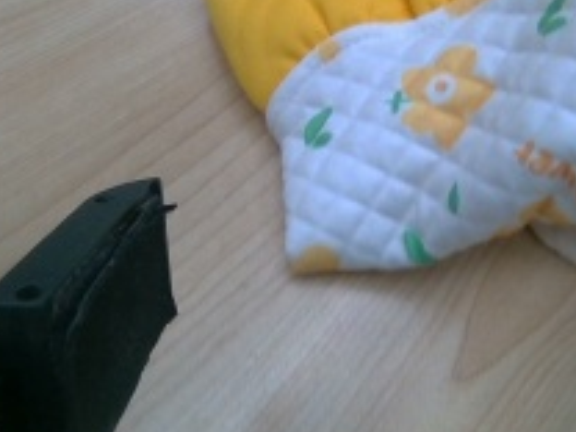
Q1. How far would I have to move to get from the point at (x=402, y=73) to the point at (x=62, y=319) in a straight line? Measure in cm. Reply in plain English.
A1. Straight line: 13.3cm.

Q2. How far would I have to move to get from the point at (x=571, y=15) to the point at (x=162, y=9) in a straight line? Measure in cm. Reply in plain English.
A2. Straight line: 15.9cm.

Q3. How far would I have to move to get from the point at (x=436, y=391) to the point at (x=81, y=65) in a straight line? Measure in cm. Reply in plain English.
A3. Straight line: 17.1cm.

